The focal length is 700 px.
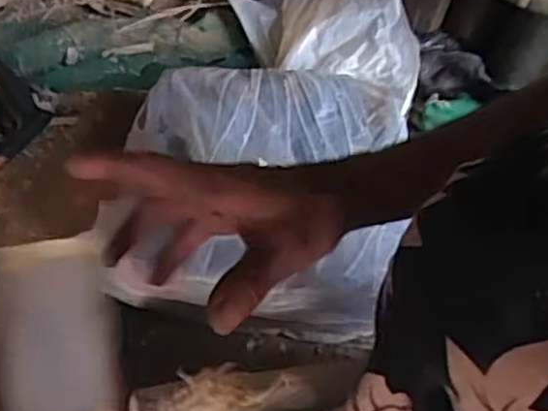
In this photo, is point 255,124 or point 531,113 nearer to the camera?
point 531,113

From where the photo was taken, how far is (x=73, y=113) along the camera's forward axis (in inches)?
31.67

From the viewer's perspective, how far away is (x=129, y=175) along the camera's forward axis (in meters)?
0.370

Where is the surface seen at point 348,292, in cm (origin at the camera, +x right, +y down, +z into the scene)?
(6.3, 7.7, 65.8)

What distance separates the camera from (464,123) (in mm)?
447

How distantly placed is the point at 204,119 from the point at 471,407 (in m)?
0.500

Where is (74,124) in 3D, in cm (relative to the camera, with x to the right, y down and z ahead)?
(-23.8, -9.6, 80.0)

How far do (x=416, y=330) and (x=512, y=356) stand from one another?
0.035 m

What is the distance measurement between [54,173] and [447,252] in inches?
24.04

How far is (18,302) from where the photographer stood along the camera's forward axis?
322 mm

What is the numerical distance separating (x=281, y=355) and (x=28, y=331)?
1.426 ft

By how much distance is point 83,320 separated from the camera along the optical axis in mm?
335

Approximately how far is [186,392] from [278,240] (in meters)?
0.260

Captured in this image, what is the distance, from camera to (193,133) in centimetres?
67.6

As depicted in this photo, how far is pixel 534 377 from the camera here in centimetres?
20.0

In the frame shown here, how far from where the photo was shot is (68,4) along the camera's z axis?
87.6cm

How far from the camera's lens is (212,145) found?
0.666 meters

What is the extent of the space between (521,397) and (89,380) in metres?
0.202

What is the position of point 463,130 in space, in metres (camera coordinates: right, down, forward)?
(0.111, -0.046, 0.439)
